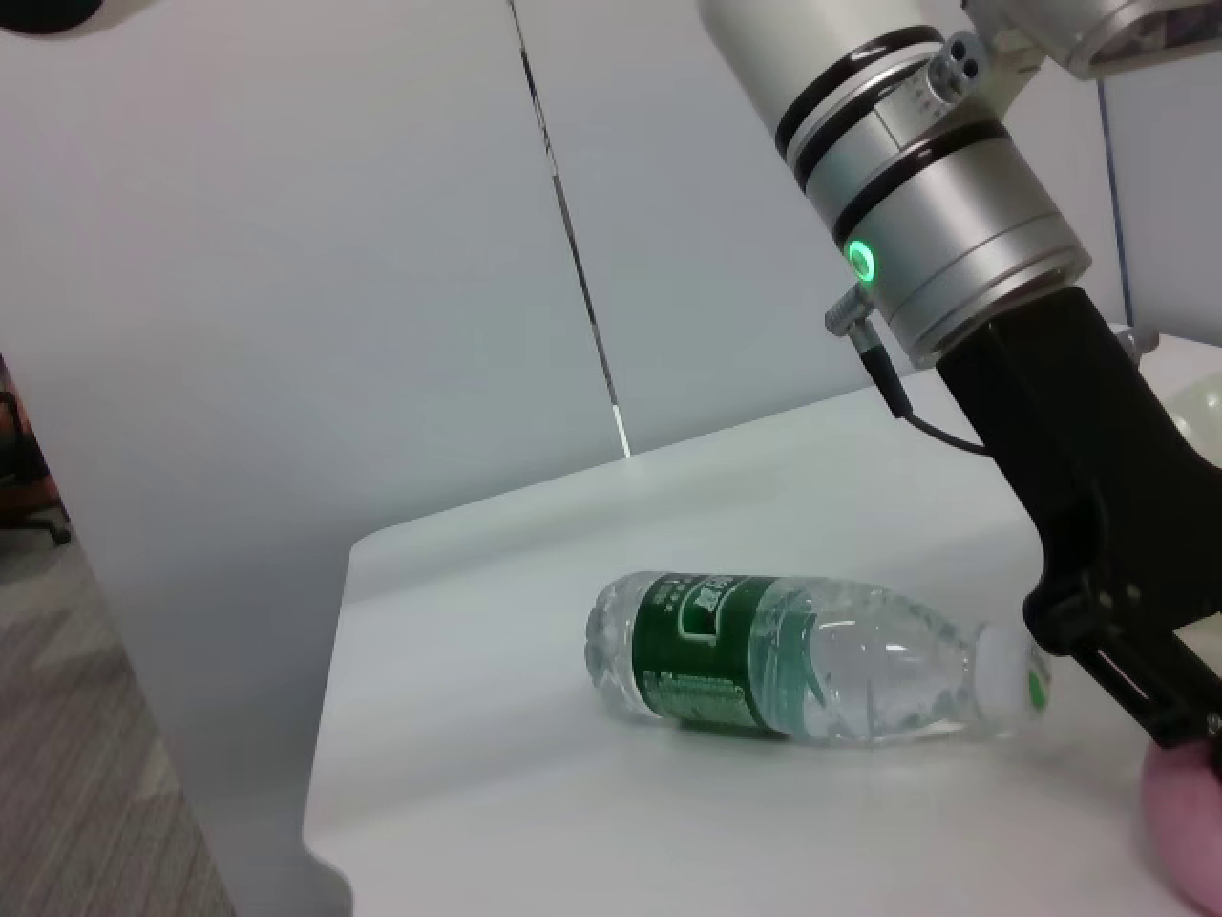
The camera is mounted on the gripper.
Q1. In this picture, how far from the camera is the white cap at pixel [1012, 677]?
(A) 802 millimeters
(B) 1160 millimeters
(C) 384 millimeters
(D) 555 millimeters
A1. (C) 384 millimeters

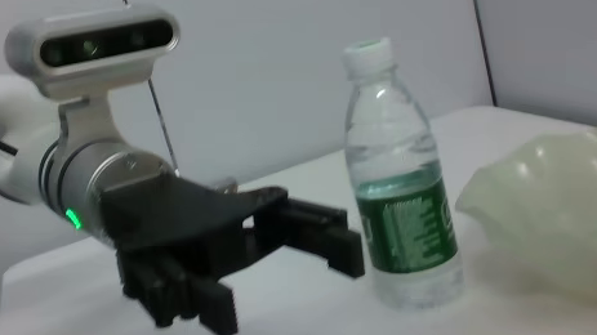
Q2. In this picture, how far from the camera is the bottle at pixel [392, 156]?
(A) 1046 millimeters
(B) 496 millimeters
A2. (B) 496 millimeters

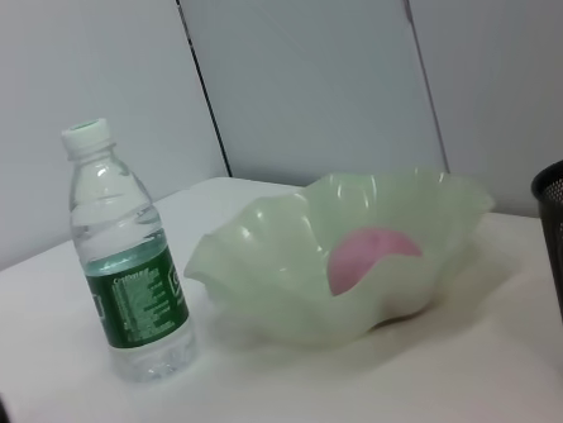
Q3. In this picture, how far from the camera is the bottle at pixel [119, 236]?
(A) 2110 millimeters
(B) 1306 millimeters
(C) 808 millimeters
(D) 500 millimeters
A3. (D) 500 millimeters

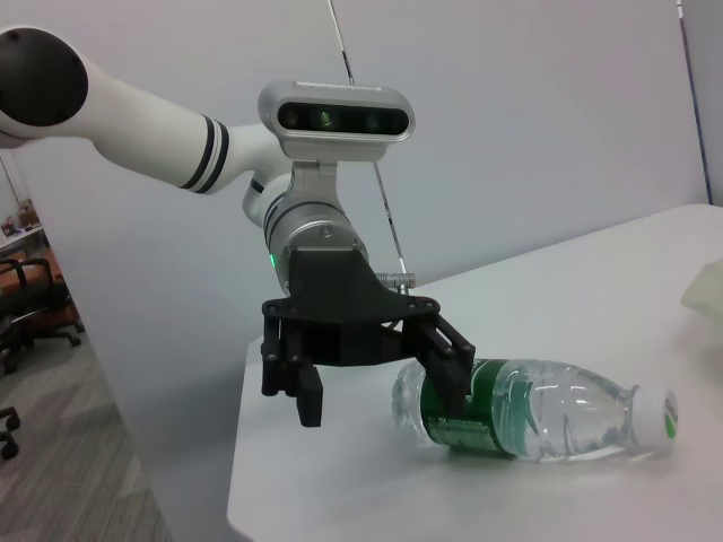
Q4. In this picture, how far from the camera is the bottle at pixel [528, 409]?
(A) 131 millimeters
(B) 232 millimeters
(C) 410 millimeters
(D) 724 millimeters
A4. (C) 410 millimeters

